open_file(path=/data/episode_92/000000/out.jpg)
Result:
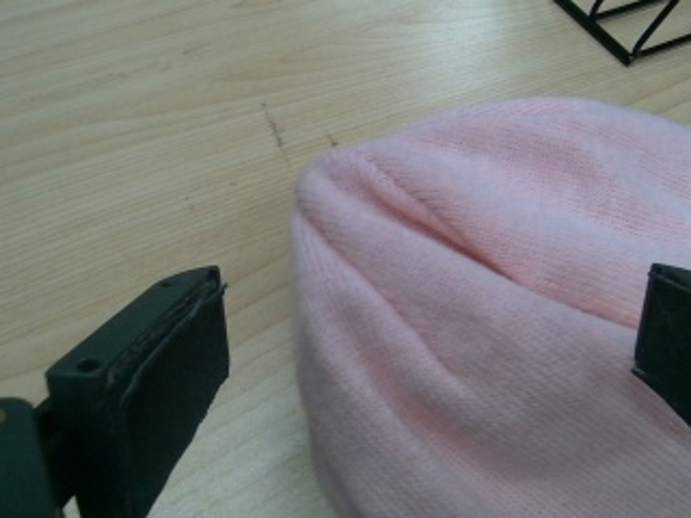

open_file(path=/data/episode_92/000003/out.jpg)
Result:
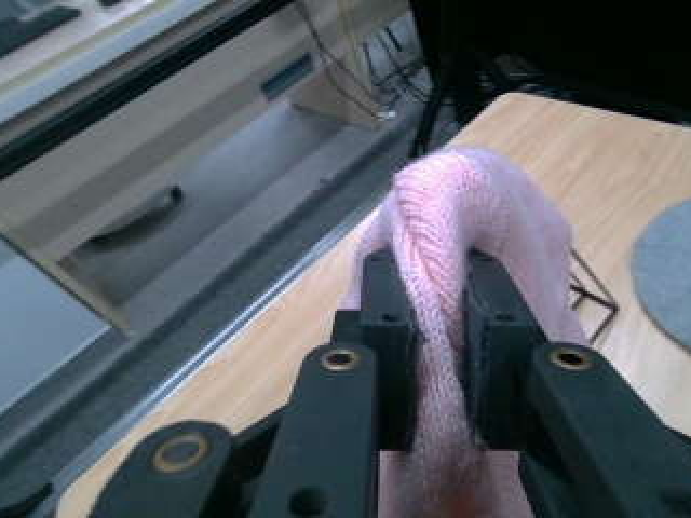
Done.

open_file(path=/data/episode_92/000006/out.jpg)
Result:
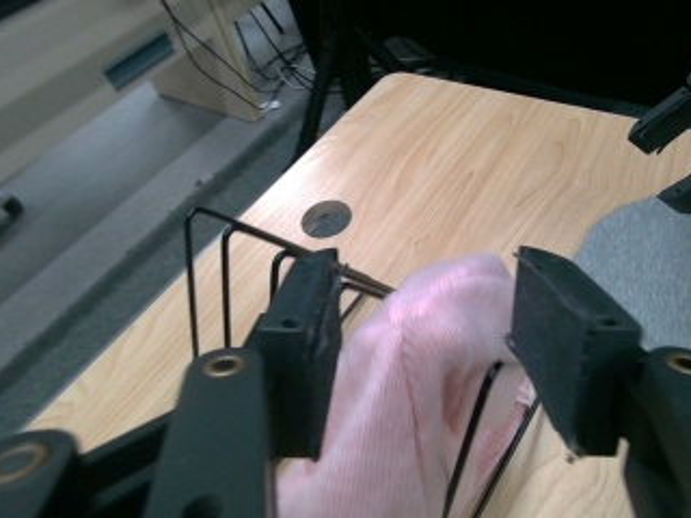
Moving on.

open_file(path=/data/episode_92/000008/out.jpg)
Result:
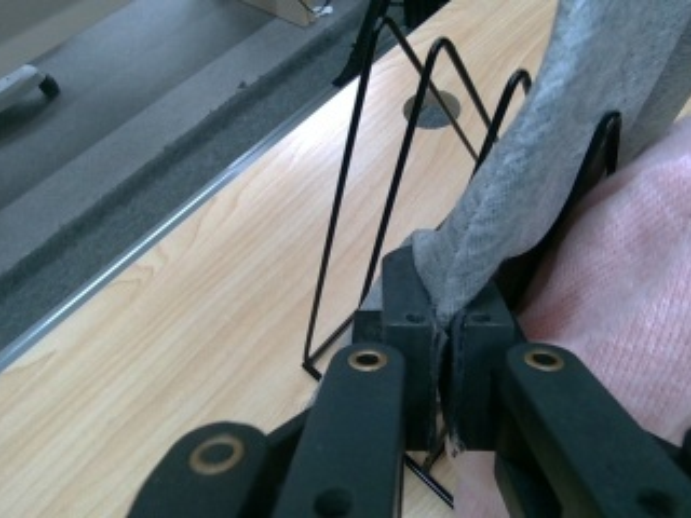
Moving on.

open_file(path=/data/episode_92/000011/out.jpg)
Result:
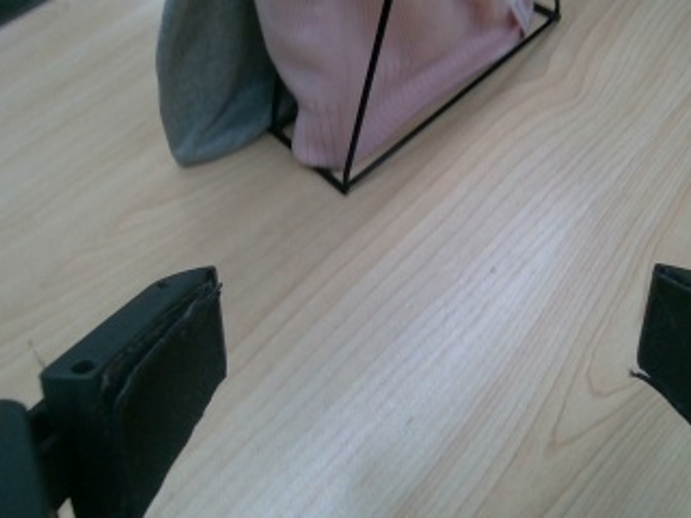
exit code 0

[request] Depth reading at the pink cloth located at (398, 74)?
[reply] The pink cloth located at (398, 74) sits about 247mm away.
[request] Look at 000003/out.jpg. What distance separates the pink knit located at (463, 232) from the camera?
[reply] About 106mm.
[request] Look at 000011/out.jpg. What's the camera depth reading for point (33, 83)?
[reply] Looks like 339mm.
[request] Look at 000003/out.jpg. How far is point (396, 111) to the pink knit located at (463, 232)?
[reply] About 1891mm apart.
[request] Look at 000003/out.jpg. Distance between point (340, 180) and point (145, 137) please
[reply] Estimated: 647mm.
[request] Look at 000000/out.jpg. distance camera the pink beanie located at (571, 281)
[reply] Looks like 105mm.
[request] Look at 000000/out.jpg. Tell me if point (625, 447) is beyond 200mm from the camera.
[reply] no
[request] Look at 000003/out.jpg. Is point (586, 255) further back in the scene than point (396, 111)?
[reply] no
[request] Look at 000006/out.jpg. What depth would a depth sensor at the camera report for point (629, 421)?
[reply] The camera is 66mm from point (629, 421).
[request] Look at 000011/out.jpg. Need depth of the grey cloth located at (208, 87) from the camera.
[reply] Maybe 250mm.
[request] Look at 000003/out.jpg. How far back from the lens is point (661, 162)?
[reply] Maybe 533mm.
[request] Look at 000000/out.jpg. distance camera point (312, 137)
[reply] I'd estimate 204mm.
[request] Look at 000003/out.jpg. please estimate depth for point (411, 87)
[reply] That's 1965mm.
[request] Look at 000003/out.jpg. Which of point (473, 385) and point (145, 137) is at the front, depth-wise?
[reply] It looks like point (473, 385) is nearer.
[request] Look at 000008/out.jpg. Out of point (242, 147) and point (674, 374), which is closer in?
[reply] Closer: point (674, 374)
